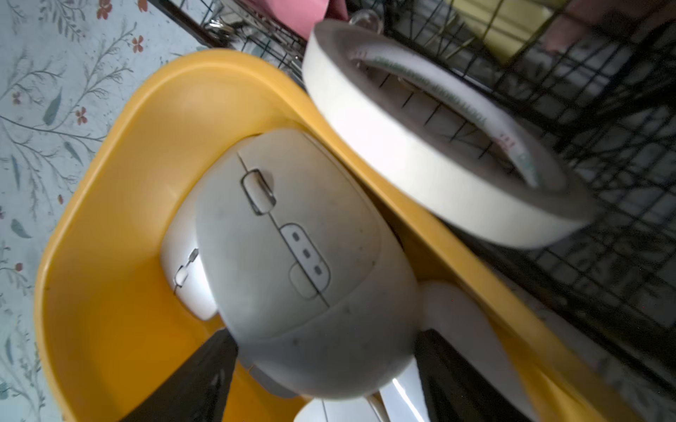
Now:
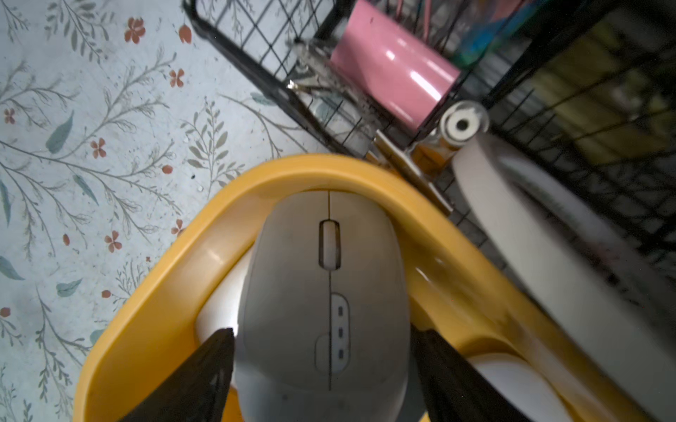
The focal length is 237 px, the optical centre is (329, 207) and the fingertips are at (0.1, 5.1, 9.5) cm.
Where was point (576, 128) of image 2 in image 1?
[478, 21]
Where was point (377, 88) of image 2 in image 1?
[278, 10]
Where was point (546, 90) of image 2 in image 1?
out of view
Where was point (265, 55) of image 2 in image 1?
[205, 13]
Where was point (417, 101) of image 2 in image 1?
[309, 12]
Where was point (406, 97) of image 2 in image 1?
[301, 11]
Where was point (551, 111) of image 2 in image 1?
[452, 9]
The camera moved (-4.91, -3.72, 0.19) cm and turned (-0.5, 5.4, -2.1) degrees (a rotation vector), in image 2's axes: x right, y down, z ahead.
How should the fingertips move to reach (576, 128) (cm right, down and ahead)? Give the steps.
Match in image 1: (478, 21)
Lens distortion: small
Corrected for the turn = (478, 21) rotated by (0.5, -5.4, 2.1) degrees = (456, 33)
Shift in x = 456 − 576 = -120 px
Pixels from centre = 456 − 329 = 127 px
Depth = (focal length × move right − pixels from centre × move ahead) ÷ shift = (237 × (-4.91) − 127 × 0.19) ÷ (-120) = (-1163.67 − 24.13) ÷ (-120) = -1187.8 ÷ (-120) = 9.9 cm
Right of the camera ≈ 10.4 cm
Down from the camera ≈ -3.1 cm
Offset = (right, down, depth) − fingertips = (10.4, -3.1, 9.9) − (0.1, 5.1, 9.5) = (10.3, -8.2, 0.4) cm
If I closed now, would that point be between the fingertips? no
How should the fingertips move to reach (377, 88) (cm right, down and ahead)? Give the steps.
Match in image 1: (278, 10)
Lens distortion: small
Corrected for the turn = (278, 10) rotated by (0.5, -5.4, 2.1) degrees = (261, -1)
Shift in x = 261 − 377 = -116 px
Pixels from centre = 261 − 329 = -68 px
Depth = (focal length × move right − pixels from centre × move ahead) ÷ shift = (237 × (-4.91) − (-68) × 0.19) ÷ (-116) = (-1163.67 − (-12.92)) ÷ (-116) = -1150.75 ÷ (-116) = 9.9 cm
Right of the camera ≈ 2.0 cm
Down from the camera ≈ -4.6 cm
Offset = (right, down, depth) − fingertips = (2.0, -4.6, 9.9) − (0.1, 5.1, 9.5) = (1.9, -9.7, 0.4) cm
If I closed now, would that point be between the fingertips? no
